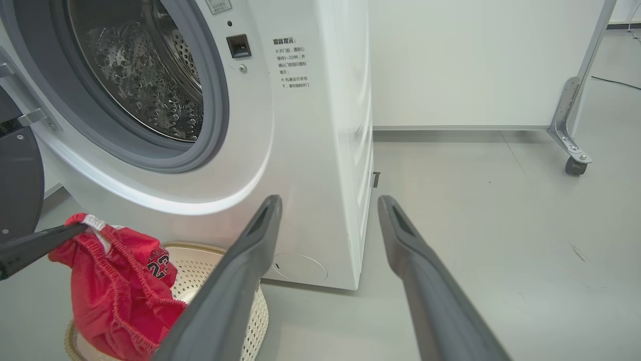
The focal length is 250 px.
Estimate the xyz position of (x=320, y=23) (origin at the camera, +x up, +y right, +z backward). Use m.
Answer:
(0.146, 0.001, -0.200)

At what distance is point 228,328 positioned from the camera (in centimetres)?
5.9

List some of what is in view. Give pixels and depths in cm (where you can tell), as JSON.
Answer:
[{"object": "caster", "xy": [574, 162], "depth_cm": 63.0}, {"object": "cream basket", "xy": [211, 261]}, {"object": "white washing machine", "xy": [310, 151], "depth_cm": 27.9}, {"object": "red clothes", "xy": [115, 286], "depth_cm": 25.1}, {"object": "washing machine door", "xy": [18, 176]}]

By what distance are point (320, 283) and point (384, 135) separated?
69.4 centimetres

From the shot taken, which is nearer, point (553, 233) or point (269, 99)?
point (269, 99)

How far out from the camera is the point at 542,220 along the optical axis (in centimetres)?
55.9

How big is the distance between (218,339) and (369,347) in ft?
1.429

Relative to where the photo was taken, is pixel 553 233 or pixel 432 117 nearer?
pixel 553 233

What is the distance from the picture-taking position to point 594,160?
0.681m

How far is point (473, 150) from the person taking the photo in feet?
2.653

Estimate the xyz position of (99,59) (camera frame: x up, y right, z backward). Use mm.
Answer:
(248, -387, -415)

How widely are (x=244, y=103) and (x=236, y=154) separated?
0.075m

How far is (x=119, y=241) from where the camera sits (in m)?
0.276

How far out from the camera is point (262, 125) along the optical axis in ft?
0.951

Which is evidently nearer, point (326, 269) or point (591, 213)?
point (326, 269)

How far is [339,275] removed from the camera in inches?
17.41

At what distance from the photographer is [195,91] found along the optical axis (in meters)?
0.672

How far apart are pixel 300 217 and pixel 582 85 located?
86.1 cm
